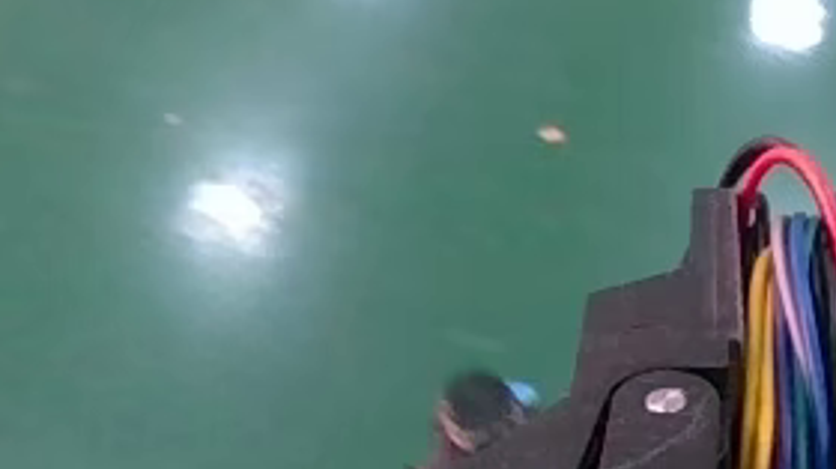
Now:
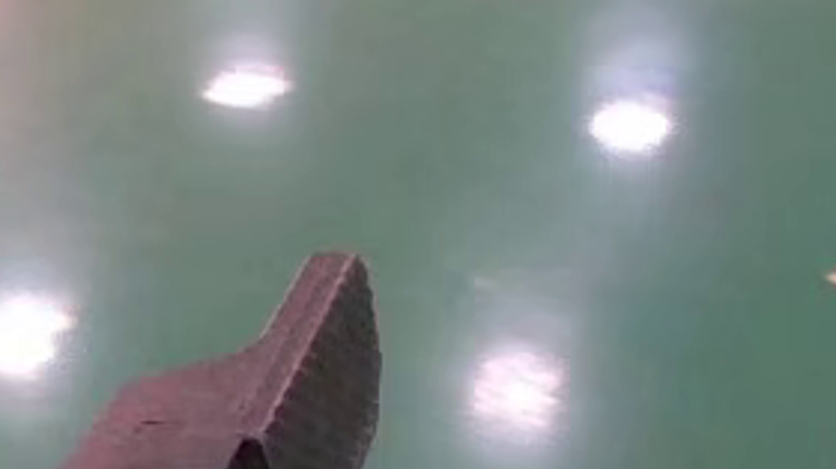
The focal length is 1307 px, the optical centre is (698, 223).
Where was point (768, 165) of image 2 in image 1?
[503, 3]
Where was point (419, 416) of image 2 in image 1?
[106, 253]
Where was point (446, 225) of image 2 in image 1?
[154, 44]
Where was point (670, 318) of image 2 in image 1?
[389, 157]
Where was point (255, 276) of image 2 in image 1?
out of view
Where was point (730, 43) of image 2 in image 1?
out of view
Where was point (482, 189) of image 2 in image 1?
[196, 7]
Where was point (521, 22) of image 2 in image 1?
out of view
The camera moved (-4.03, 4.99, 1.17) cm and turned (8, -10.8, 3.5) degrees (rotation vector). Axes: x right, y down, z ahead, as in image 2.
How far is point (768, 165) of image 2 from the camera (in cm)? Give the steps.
Same point in image 1: (503, 3)
Lens distortion: small
Corrected for the turn = (503, 3) rotated by (-8, 10.8, -3.5) degrees = (745, 194)
Parallax in y = 194 − 165 = 29 px
Pixels from centre = 194 − 223 = -29 px
Depth = (focal length × move down − pixels from centre × move ahead) ÷ parallax = (1307 × 4.99 − (-29) × 1.17) ÷ 29 = (6521.93 − (-33.93)) ÷ 29 = 6555.86 ÷ 29 = 226.1 cm
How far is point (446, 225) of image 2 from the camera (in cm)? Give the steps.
Same point in image 1: (154, 44)
Lens distortion: small
Corrected for the turn = (154, 44) rotated by (-8, 10.8, -3.5) degrees = (424, 257)
Parallax in y = 257 − 225 = 32 px
Pixels from centre = 257 − 223 = 34 px
Depth = (focal length × move down − pixels from centre × move ahead) ÷ parallax = (1307 × 4.99 − 34 × 1.17) ÷ 32 = (6521.93 − 39.78) ÷ 32 = 6482.15 ÷ 32 = 202.6 cm
